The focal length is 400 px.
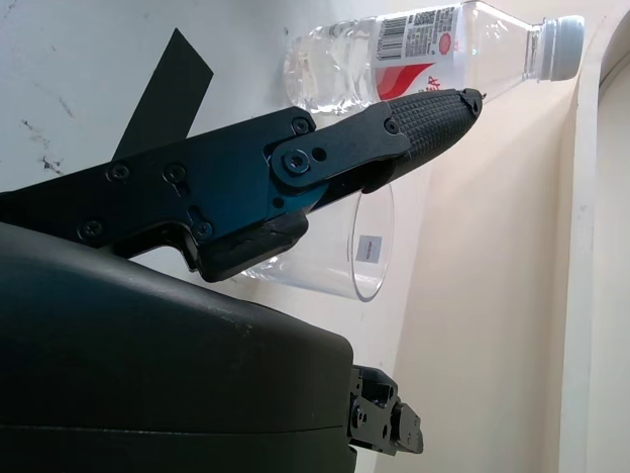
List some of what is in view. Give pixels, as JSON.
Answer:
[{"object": "cup", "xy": [332, 253]}, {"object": "bottle", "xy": [420, 50]}]

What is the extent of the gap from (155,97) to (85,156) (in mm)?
45

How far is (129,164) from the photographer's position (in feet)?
0.234

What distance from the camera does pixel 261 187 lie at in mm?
80

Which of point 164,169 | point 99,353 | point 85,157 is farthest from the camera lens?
point 85,157

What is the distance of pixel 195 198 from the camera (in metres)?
0.075

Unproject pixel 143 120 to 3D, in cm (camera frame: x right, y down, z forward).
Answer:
(-7.5, -5.1, 17.5)

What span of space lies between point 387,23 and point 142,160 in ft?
0.740

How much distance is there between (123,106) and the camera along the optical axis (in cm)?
16.6

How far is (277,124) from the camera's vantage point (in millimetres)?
83

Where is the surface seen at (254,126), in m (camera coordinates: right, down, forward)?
(-0.012, -0.022, 0.082)

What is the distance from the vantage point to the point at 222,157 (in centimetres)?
7.8

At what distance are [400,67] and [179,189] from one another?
207mm

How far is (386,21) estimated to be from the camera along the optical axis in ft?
0.817

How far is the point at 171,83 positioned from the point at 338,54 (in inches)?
4.66

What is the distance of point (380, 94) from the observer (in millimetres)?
253

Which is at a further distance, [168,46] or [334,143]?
[168,46]

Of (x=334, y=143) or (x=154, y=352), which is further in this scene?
(x=334, y=143)
